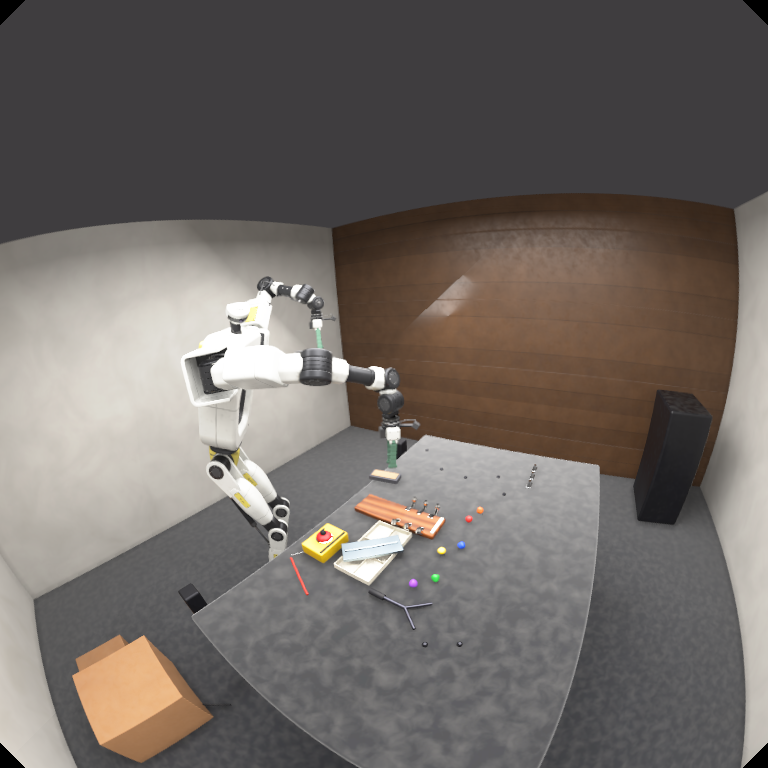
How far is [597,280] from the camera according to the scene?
78.46 inches

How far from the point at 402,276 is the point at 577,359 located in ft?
5.87

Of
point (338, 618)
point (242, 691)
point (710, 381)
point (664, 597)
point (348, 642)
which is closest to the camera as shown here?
point (348, 642)

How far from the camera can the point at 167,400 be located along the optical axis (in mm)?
2034

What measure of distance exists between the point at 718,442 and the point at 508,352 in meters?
2.16

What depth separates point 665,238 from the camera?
1.55 m

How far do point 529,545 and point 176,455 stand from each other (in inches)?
97.38

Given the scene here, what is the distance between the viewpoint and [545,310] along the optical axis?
2.31 m

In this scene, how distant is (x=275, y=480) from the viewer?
2796 millimetres

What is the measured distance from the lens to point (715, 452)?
157.9 centimetres

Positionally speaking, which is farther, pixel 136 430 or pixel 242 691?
pixel 136 430

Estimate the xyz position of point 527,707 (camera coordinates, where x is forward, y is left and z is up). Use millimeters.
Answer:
(385, -320, -722)

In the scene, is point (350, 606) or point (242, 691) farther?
point (242, 691)

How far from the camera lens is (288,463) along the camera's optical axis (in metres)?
3.10

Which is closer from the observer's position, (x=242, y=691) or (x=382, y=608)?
(x=382, y=608)

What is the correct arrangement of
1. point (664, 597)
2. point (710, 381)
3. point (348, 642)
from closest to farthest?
1. point (348, 642)
2. point (664, 597)
3. point (710, 381)

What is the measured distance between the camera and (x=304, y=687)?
0.49m

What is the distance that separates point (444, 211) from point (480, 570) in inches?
107.72

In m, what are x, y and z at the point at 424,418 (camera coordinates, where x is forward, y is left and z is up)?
(3.294, -0.425, -0.362)

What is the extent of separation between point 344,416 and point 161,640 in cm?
308.5

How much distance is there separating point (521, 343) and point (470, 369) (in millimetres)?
547

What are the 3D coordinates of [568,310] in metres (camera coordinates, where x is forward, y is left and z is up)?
(2.202, -1.483, 0.591)

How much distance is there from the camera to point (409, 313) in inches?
119.96
